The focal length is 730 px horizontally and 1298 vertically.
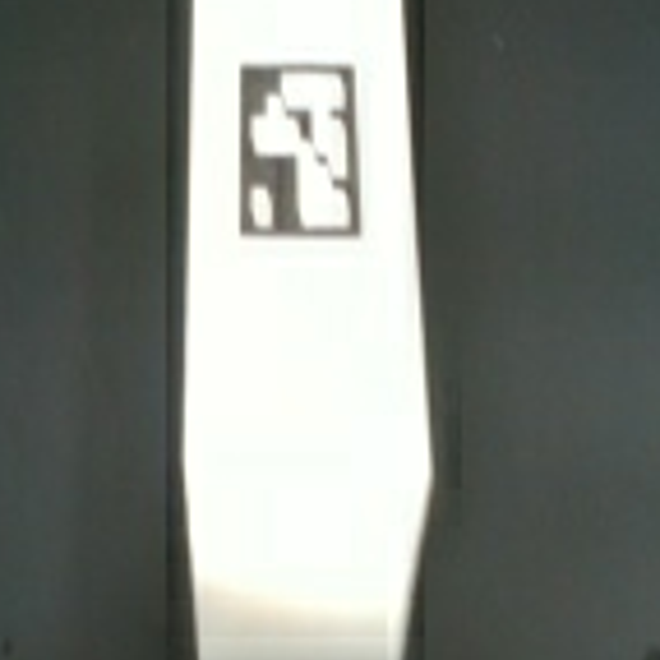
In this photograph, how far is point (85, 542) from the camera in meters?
0.130

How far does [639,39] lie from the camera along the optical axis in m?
0.170

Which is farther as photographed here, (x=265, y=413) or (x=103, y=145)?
(x=103, y=145)

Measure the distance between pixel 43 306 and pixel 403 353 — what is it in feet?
0.247

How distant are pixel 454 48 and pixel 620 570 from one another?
0.232 ft

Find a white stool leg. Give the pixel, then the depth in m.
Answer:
(316, 288), 0.108 m

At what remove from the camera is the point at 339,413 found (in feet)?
0.337

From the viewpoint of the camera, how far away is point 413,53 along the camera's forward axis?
16.4 cm

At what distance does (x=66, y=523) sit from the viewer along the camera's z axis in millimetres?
130

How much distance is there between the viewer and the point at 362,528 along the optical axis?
0.352 ft

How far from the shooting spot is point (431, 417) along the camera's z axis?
0.465ft

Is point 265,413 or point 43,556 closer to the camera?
point 265,413

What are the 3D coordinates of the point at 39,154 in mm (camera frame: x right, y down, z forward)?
(-61, -21, 149)

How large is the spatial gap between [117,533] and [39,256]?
0.123ft

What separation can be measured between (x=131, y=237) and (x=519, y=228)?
0.080 metres

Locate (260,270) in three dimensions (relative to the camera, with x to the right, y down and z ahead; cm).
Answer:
(-1.0, -0.5, 10.8)

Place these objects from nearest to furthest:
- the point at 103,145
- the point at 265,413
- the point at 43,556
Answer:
the point at 265,413
the point at 43,556
the point at 103,145

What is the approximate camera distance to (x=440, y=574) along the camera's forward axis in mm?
134
